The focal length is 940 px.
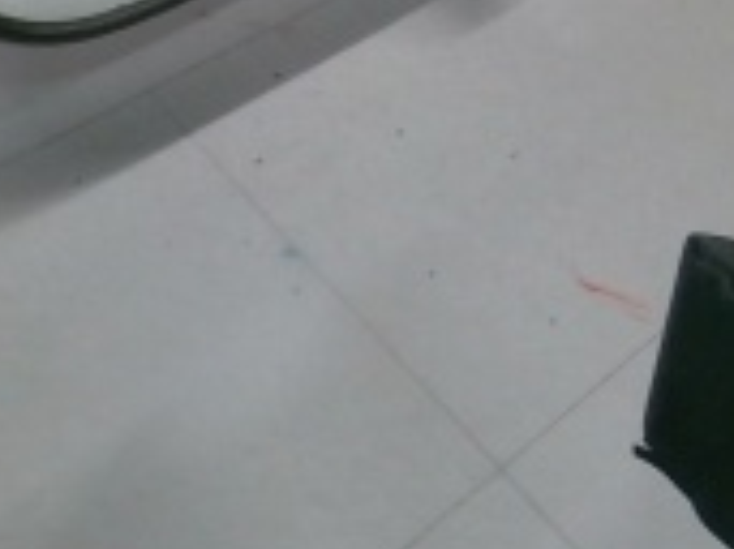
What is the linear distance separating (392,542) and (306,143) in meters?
0.077

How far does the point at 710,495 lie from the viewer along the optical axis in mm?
93

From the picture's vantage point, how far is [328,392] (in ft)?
0.493

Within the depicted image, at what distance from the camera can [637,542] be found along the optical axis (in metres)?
0.149

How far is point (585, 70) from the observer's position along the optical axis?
205 mm

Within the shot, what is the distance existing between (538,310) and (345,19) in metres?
0.074

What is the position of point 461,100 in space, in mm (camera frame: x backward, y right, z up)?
(-192, 18, 34)

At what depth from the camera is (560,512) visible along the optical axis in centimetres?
14.9

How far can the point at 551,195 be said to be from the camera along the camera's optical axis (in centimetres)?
18.4

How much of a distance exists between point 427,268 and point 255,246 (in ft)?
0.100

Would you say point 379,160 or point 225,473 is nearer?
point 225,473

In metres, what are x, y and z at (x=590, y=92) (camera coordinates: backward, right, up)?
(-0.202, 0.044, 0.036)

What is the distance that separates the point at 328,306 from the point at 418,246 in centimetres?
2.2

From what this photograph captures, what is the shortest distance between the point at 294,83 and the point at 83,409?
0.079 m

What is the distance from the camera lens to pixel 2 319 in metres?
0.143

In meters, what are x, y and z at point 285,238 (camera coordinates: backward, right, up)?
(-0.165, -0.015, 0.006)

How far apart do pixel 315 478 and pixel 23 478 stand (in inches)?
1.73

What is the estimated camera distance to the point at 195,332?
0.492 feet

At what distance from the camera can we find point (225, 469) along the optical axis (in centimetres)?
13.8

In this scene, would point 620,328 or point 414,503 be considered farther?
point 620,328
